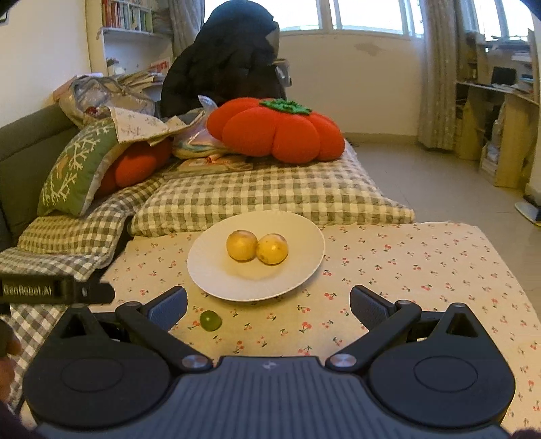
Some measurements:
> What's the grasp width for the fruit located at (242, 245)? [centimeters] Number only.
5.1
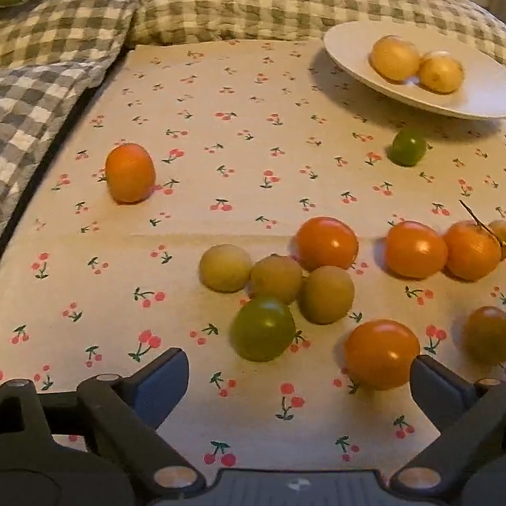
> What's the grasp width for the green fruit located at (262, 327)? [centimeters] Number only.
2.9
